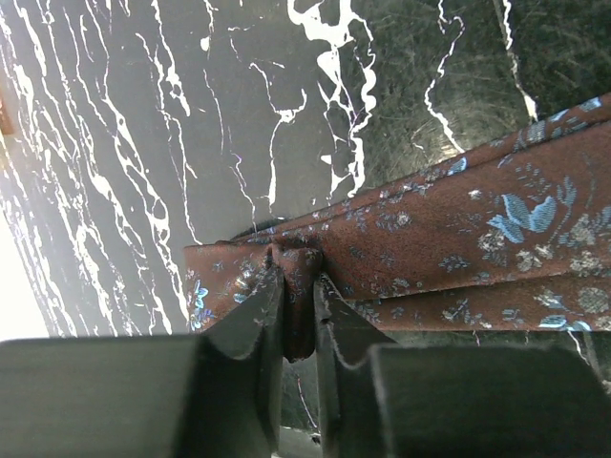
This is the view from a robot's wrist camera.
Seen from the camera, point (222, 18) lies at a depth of 15.7 cm.
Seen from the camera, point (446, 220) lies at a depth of 10.5 cm.
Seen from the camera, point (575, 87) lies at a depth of 9.0 cm.
